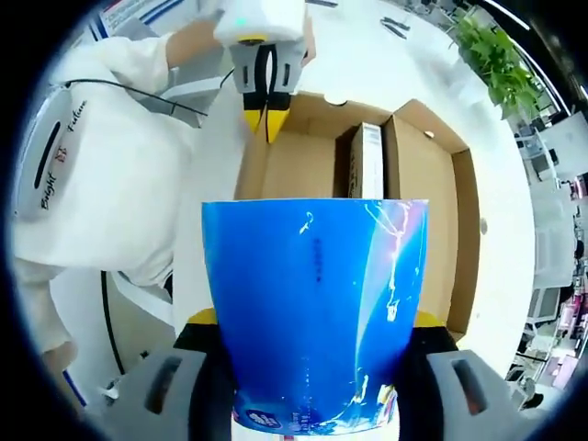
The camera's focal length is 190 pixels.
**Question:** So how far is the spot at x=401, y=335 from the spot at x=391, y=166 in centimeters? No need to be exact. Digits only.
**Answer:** 19

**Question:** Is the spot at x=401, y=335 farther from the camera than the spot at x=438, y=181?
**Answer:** No.

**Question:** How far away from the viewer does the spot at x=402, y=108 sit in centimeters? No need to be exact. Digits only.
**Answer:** 19

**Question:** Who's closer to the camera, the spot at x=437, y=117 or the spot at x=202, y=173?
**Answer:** spot at x=437, y=117

